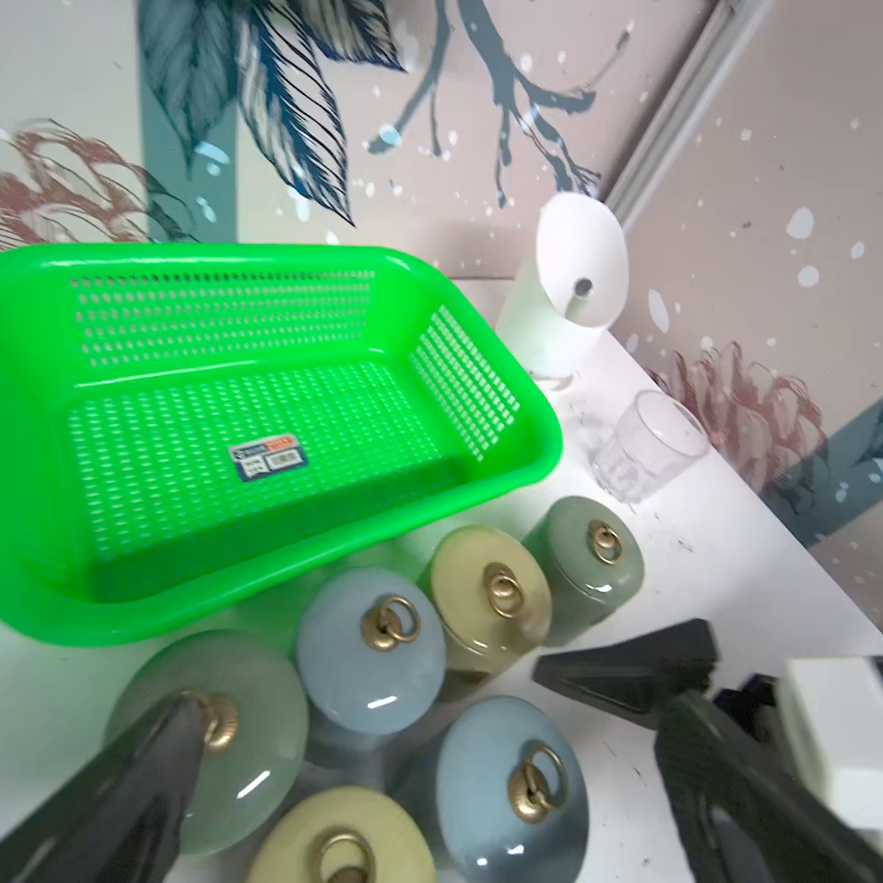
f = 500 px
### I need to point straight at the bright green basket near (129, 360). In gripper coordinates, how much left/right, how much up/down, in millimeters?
left: 239 mm / down: 42 mm

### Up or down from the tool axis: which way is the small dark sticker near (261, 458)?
down

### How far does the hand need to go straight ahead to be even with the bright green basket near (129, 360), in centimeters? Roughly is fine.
31 cm

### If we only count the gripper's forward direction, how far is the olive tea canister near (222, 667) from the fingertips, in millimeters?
89 mm

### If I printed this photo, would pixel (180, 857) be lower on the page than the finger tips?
yes

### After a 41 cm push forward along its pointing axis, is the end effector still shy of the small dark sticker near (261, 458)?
no

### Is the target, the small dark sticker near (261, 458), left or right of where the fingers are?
left

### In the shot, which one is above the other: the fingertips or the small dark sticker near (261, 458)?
the small dark sticker near (261, 458)

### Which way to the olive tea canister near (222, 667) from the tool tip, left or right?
left

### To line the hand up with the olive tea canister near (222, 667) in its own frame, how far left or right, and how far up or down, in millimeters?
left: 92 mm / down: 97 mm

